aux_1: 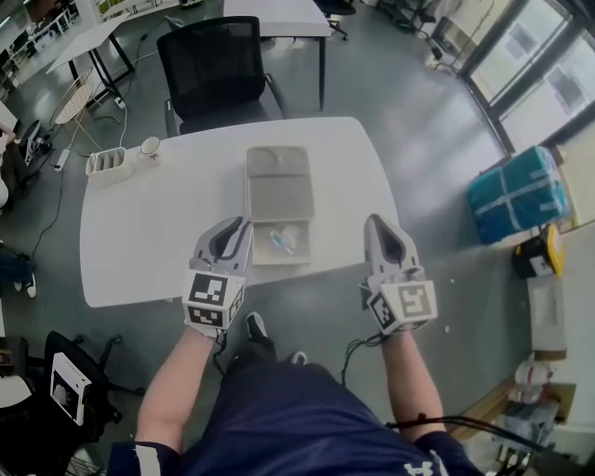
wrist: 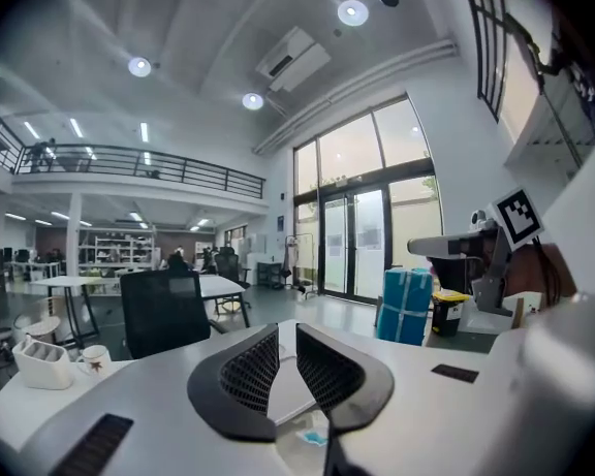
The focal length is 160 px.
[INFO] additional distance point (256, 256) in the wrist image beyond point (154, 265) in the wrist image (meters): 1.91
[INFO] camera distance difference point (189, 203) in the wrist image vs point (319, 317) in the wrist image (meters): 1.02
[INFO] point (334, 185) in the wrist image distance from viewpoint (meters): 3.52
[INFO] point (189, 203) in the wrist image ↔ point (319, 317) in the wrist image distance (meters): 4.01
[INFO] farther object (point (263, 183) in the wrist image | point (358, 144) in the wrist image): point (263, 183) in the wrist image
